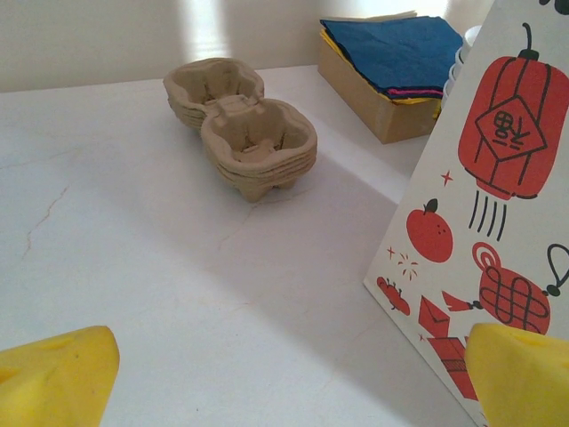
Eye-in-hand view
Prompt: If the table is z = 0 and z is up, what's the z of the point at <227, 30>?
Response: 5.4 centimetres

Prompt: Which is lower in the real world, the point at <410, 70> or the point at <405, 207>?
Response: The point at <410, 70>

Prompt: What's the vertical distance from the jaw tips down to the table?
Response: 18.6 centimetres

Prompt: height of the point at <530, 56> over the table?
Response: 22.1 centimetres

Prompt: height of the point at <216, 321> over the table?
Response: 0.0 centimetres

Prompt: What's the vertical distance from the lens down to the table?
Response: 27.9 centimetres

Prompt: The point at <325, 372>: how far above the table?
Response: 0.0 centimetres

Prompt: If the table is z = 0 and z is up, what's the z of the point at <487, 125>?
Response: 18.9 centimetres

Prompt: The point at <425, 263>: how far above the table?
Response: 8.9 centimetres

